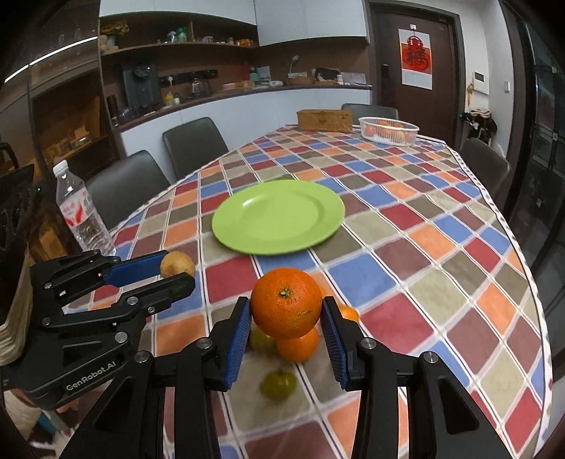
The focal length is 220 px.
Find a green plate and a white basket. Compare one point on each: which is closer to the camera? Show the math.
Green plate: at (275, 217), depth ≈ 36.6 cm
White basket: at (397, 132), depth ≈ 68.4 cm
Comparison: 36.6 < 68.4
Closer: green plate
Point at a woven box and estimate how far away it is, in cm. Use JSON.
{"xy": [310, 120], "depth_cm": 89.0}
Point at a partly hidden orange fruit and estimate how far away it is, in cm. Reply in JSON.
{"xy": [350, 313], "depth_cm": 19.3}
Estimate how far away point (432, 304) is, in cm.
20.8
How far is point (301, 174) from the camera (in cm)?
50.9
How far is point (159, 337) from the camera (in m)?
0.210
